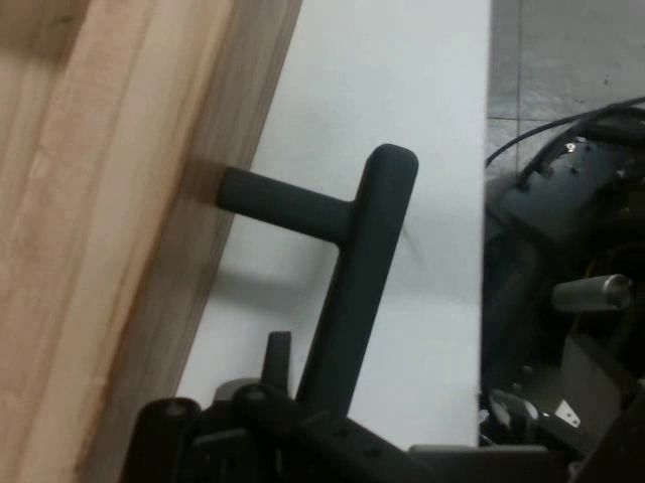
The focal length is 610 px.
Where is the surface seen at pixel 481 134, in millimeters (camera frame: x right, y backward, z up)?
(69, -268, 47)

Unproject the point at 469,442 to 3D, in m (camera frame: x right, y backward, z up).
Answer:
(0.060, -0.252, -0.083)

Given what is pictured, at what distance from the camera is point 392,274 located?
0.259 meters

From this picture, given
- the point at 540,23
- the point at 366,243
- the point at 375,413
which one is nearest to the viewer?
the point at 366,243

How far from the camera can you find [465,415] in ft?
0.829

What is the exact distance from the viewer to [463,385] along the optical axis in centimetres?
25.4

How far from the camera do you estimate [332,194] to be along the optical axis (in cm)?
26.2

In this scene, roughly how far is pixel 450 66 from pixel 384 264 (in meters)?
0.139

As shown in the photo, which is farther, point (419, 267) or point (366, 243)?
point (419, 267)

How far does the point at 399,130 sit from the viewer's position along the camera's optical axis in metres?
0.267

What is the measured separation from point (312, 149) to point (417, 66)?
60mm

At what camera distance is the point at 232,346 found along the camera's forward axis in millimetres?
253

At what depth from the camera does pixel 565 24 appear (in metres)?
0.924

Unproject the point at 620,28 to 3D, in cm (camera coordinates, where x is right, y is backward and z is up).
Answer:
(44.7, -92.5, 32.0)

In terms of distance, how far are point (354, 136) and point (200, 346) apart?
111mm

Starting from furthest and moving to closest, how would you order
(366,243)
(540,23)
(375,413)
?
(540,23) > (375,413) > (366,243)

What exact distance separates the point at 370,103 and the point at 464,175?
2.04 inches

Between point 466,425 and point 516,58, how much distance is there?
77.9cm

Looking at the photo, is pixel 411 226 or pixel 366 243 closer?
pixel 366 243

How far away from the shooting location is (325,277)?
0.258 metres

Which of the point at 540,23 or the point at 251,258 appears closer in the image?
the point at 251,258

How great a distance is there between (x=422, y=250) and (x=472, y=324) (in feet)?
0.123

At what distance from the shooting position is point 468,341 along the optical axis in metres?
0.257
